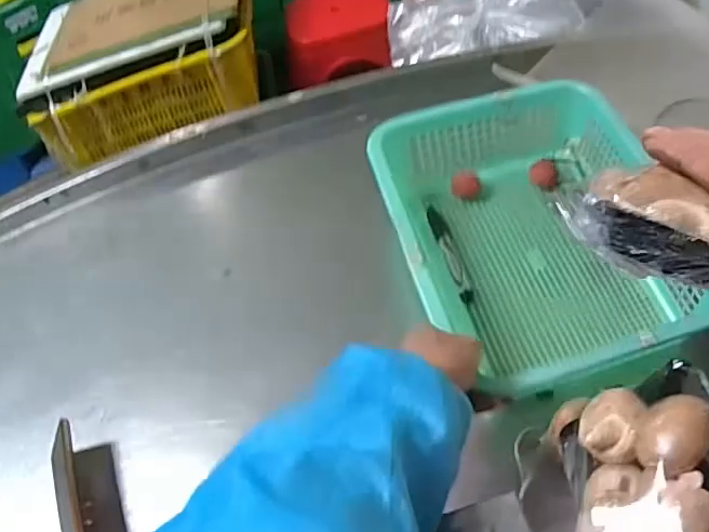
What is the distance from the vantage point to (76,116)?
4.875 feet

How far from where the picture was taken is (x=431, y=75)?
859 millimetres

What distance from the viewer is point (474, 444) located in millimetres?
584

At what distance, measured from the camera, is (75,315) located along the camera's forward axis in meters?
0.731

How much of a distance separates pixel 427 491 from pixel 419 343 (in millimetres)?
146

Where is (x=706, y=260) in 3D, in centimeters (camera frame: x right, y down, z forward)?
(13.1, -0.6, 22.5)

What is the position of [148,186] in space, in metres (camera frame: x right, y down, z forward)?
(-0.266, -0.107, 0.818)

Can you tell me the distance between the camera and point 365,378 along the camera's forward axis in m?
0.396

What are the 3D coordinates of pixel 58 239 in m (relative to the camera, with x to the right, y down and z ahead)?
(-0.376, -0.047, 0.778)

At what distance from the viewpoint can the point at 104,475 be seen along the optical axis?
0.620 metres

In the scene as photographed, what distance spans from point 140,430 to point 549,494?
1.386ft

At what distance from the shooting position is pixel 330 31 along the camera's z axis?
1647 mm

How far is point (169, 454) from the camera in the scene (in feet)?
2.119

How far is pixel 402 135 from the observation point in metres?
0.713
